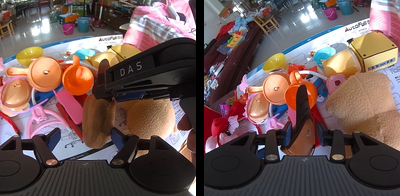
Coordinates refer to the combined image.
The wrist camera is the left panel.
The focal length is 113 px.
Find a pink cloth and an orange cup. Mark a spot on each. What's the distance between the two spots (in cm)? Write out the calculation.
Pink cloth: pixel (155, 22), depth ~ 26.4 cm
Orange cup: pixel (78, 81), depth ~ 24.8 cm
Offset in the image plane ~ 35.3 cm
Depth offset = 26.4 - 24.8 = 1.6 cm
Distance = sqrt(offset in the image plane**2 + depth offset**2) = sqrt(35.3**2 + 1.6**2) = 35.3 cm
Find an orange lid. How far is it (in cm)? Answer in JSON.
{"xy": [44, 74], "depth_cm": 24.9}
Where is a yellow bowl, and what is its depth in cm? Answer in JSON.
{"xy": [29, 54], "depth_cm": 35.0}
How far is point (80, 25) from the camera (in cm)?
152.1
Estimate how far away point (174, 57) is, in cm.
5.5
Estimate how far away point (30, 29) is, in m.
1.923
